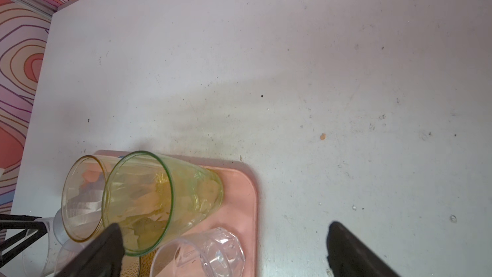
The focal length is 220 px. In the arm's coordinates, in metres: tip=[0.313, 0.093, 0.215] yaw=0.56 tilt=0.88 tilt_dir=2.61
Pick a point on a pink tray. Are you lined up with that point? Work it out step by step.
Pink tray: pixel (237, 215)
Where the gripper would land if lowered straight down: (300, 197)
Gap right in the picture ≈ -0.083 m
Gap up in the picture ≈ -0.023 m
Picture right, in the arm's axes = (cos(yaw), sin(yaw)) = (cos(0.56), sin(0.56)) = (0.847, 0.531)
Picture up, in the arm's axes = (-sin(yaw), cos(yaw)) = (-0.531, 0.847)
Move = gap right · picture right + gap up · picture up = -0.083 · (0.847, 0.531) + (-0.023) · (-0.531, 0.847) = (-0.058, -0.064) m
Goal = tip + move = (0.313, 0.093) + (-0.058, -0.064) = (0.255, 0.029) m
Distance to move = √((-0.058)² + (-0.064)²) = 0.086 m
Lined up (within 0.02 m)? 0.086 ≥ 0.02, so no
